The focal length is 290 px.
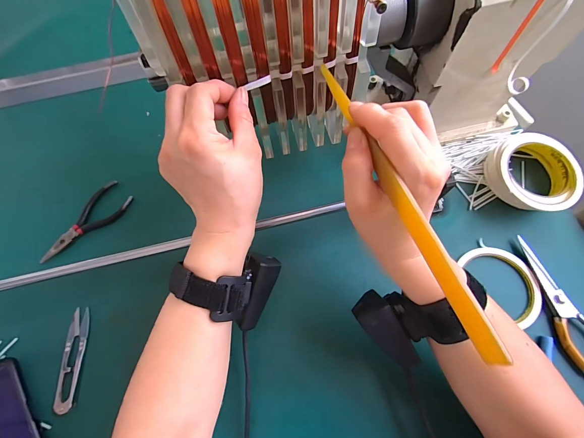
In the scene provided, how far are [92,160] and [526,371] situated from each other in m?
0.720

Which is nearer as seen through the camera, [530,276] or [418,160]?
[418,160]

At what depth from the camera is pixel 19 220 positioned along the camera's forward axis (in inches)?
19.59

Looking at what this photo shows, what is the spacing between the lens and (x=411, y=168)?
172 millimetres

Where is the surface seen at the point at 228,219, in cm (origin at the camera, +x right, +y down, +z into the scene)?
(-4.8, 0.1, 21.7)

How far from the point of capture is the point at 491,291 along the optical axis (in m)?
0.334

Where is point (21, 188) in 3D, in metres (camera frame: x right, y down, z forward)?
(-0.474, -0.053, 0.506)

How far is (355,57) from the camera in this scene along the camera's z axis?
0.238 meters

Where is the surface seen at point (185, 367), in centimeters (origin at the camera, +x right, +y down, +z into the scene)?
(-7.9, 10.9, 21.3)

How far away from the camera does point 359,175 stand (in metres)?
0.191

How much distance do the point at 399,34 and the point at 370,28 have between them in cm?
6.2

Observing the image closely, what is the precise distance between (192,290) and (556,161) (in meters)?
0.442

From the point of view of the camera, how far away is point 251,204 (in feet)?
0.729

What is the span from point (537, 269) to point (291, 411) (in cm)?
31.4

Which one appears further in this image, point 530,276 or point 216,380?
point 530,276

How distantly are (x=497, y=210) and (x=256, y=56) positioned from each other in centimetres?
33.7

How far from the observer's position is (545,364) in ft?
0.741

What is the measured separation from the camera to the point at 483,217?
14.15 inches

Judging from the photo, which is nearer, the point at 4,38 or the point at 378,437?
the point at 378,437

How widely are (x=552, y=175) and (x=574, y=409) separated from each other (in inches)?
10.94

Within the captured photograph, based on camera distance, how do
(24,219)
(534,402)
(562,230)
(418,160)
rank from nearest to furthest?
(418,160)
(534,402)
(562,230)
(24,219)

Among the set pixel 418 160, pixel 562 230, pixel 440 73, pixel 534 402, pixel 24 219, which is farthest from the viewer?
pixel 24 219

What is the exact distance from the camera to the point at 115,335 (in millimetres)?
353
